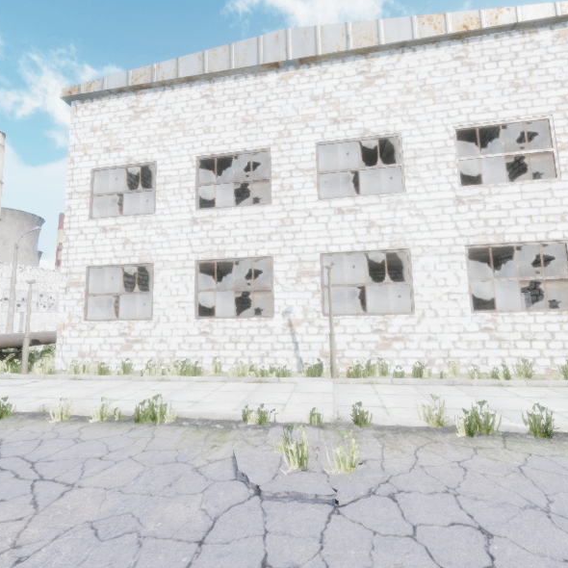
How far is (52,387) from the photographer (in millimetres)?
8649

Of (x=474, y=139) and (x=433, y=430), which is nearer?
(x=433, y=430)

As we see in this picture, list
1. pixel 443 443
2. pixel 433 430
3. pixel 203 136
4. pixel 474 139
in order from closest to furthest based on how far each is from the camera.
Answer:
pixel 443 443, pixel 433 430, pixel 203 136, pixel 474 139

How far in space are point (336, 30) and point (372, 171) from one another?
992 centimetres

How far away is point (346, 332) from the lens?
10062mm

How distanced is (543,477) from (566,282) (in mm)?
9922

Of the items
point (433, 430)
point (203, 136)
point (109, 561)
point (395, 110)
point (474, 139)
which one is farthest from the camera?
point (474, 139)

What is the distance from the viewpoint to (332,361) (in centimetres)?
887

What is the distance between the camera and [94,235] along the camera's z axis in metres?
11.9

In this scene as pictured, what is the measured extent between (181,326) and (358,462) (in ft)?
27.9

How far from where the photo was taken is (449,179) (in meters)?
9.99

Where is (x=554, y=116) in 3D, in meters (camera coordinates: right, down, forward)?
(8.44, -5.27, 9.67)

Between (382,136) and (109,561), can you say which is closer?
(109,561)

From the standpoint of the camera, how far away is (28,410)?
6.39 metres

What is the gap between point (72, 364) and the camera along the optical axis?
37.7ft

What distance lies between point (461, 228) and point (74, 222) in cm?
1414

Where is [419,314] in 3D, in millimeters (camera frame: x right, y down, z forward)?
(4231, 935, 9769)

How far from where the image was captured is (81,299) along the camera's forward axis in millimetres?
11682

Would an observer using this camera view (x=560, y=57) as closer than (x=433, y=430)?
No

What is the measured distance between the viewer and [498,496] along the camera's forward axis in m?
3.27

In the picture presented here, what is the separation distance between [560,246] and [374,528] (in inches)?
486

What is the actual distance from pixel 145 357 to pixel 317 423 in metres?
7.91

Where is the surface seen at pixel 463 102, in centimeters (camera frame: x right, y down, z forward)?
(592, -601, 1013)
